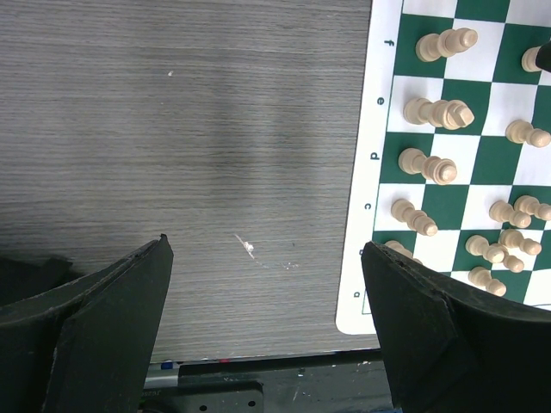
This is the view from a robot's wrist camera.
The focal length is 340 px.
### The surface at 201,297 from the surface at 497,390, distance? In centimetres, please. Return JSON.
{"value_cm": 21.7}

### What is the depth value of the surface at 355,30? In centimetres, please. Return JSON.
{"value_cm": 21.3}

### If I'm looking through this camera, how far away is the surface at 46,67? In centimetres, please. Return JSON.
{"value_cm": 19.6}

### Need depth of the surface at 148,364 from the camera. In centimetres, please. Return JSON.
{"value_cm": 12.0}

### So how far away from us is the surface at 183,211 in this picture? In centimetres, please. Return JSON.
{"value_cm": 23.3}

### What is the depth value of the surface at 497,390? In centimetres, please. Return JSON.
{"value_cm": 6.6}

